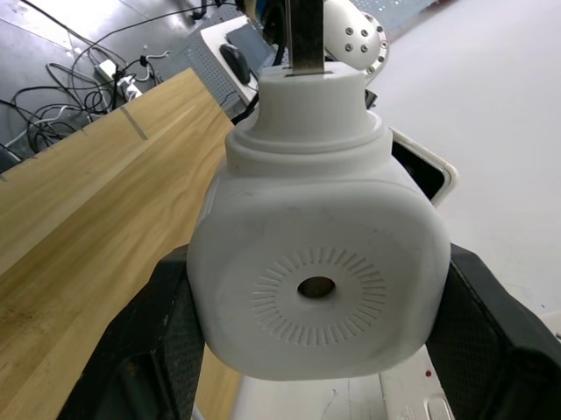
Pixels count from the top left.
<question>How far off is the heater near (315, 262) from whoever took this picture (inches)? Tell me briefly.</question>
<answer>About 2.9 in from the camera.</answer>
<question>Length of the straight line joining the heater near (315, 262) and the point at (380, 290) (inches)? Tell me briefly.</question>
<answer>0.7 in</answer>
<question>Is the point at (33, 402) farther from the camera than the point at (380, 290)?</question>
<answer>yep</answer>
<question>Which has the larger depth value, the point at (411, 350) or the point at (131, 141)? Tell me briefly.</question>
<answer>The point at (131, 141), by depth.</answer>
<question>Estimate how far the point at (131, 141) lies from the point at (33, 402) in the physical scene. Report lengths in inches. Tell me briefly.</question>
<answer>Best guess: 10.9 in.</answer>
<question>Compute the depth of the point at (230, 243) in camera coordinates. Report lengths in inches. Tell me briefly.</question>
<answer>Estimated at 2.7 in.</answer>
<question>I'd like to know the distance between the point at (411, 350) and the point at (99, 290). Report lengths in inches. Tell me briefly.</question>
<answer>Looks like 11.7 in.</answer>
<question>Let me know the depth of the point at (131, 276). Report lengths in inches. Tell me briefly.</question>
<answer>Looks like 13.2 in.</answer>
